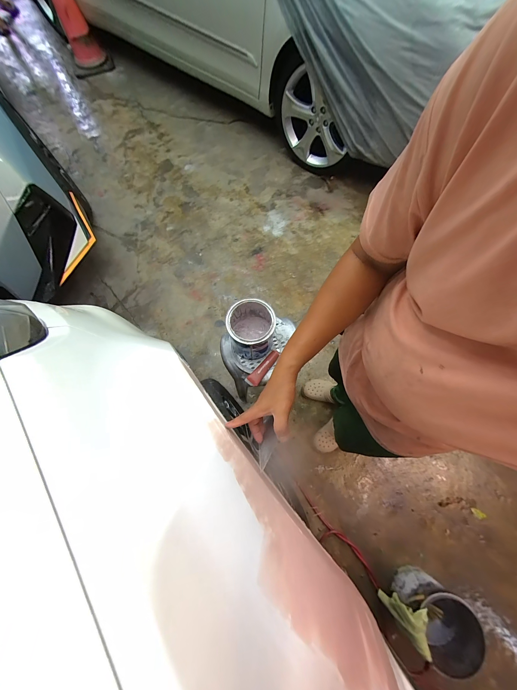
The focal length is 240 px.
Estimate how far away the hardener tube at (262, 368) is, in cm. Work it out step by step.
Endpoints: (279, 353), (249, 385)
Real size ≈ 17.0 cm
Apparent size = √((279 - 249)² + (385 - 353)²) = 44 px
Distance from the camera = focal length × real size / apparent size = 240 × 17.0 / 44 = 92.7 cm
